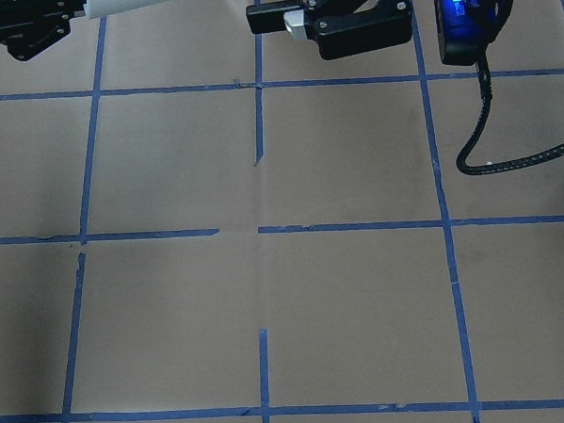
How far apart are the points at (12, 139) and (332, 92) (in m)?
0.475
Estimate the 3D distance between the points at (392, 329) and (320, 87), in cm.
38.0
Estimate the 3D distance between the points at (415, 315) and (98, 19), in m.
0.672
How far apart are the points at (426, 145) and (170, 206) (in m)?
0.366
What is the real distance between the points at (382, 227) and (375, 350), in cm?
16.9
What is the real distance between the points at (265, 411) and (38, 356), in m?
0.295
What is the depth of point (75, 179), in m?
0.936
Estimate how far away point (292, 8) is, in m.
0.419
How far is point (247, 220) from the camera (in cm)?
89.2
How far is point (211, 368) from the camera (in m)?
0.808
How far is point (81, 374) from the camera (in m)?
0.820
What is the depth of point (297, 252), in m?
0.867
